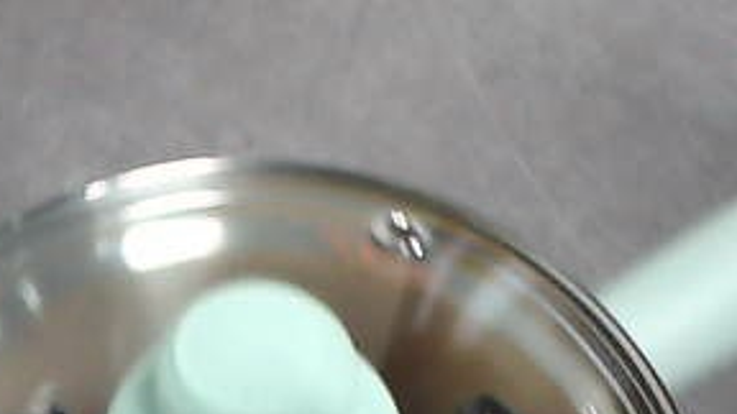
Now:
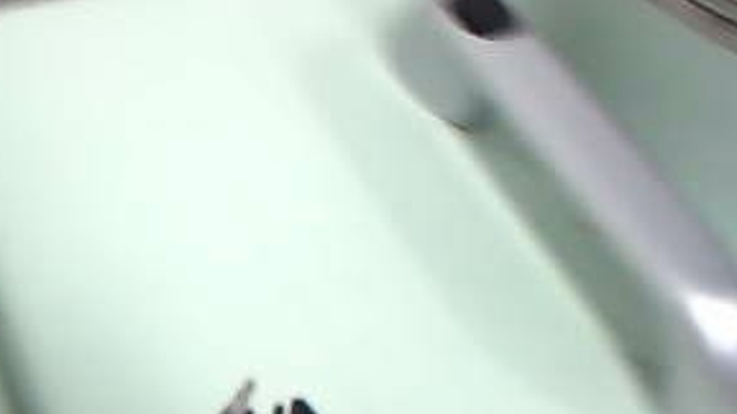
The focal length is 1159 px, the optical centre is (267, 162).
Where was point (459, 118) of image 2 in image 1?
out of view
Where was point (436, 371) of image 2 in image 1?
out of view
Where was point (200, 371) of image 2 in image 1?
out of view
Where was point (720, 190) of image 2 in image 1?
out of view
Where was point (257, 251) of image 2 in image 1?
out of view
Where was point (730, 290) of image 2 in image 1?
out of view
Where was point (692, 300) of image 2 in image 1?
out of view
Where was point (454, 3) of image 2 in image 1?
out of view
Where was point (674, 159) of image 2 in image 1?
out of view
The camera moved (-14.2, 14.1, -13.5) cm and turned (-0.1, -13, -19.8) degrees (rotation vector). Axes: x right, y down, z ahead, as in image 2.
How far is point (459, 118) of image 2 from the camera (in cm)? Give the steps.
Same point in image 1: out of view, so can't triangulate
Estimated depth ≈ 33.1 cm
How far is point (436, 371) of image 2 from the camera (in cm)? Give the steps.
Same point in image 1: out of view, so can't triangulate
Estimated depth ≈ 27.9 cm
